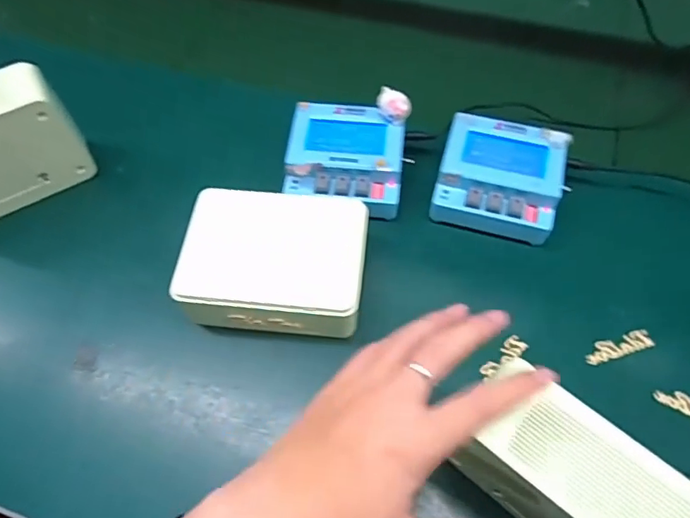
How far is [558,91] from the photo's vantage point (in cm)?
62.8

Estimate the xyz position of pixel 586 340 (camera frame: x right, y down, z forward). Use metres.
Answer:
(0.193, 0.065, 0.404)

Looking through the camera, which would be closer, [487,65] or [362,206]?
[362,206]

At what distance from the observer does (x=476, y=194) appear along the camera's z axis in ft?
1.441

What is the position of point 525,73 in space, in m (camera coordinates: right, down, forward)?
(0.235, -0.242, 0.658)

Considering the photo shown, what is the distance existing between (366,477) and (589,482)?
121 millimetres

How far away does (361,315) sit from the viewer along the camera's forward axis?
41.8 centimetres

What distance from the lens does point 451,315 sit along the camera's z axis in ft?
0.925

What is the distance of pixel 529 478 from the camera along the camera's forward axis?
263 mm

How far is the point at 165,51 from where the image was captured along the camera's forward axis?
601 mm

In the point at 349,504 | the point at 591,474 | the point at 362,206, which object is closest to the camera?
the point at 349,504

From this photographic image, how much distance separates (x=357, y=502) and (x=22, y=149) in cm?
42.0

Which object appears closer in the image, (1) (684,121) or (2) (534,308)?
(2) (534,308)

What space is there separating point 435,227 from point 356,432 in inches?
10.15

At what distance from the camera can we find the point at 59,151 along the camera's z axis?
1.537 ft

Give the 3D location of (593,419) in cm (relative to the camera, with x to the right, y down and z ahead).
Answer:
(13.4, 8.7, 27.3)

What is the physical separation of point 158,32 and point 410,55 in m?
0.331

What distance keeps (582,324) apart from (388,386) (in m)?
0.234

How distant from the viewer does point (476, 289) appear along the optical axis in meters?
0.433

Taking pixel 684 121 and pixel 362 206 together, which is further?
pixel 684 121

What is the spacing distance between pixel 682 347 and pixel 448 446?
10.69 inches

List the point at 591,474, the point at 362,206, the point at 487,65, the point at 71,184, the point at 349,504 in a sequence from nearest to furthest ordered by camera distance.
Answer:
the point at 349,504 < the point at 591,474 < the point at 362,206 < the point at 71,184 < the point at 487,65

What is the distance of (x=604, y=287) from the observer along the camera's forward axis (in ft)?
1.380
